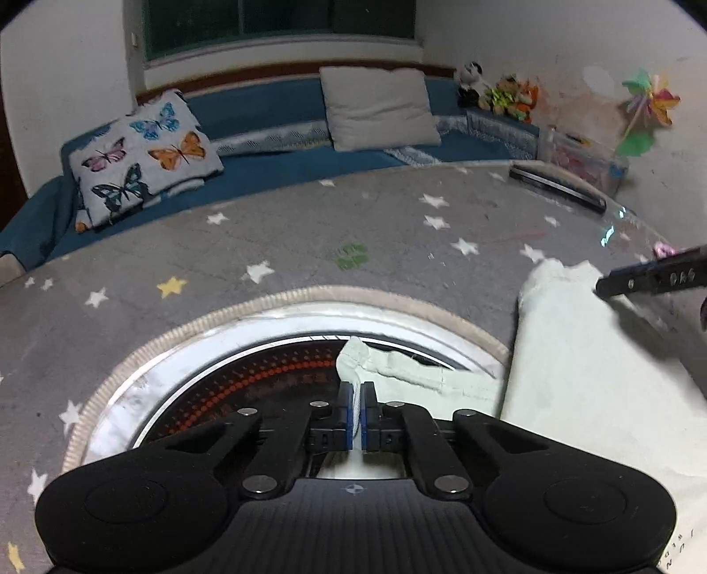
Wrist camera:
Operator: Pixel column 377, row 429 and pixel column 293, row 208: distance? Measure in mm.
Robot: Approximately 277 millimeters
Operator: Is pixel column 459, row 251 or is pixel column 377, row 429 the farther one from the camera?
Robot: Pixel column 459, row 251
Operator: distance camera pixel column 231, row 164
Measure in mm.
Robot: Approximately 1351 millimeters
Operator: Say the depth of pixel column 469, row 259. Measure in mm.
Robot: Approximately 268 millimeters
Operator: what's the real distance pixel column 459, row 251 to pixel column 418, row 109
Measure in mm.
Robot: Approximately 1624 millimeters
Operator: Hey, which is nearer the camera, pixel column 524, row 179 or pixel column 293, row 208?
Robot: Pixel column 293, row 208
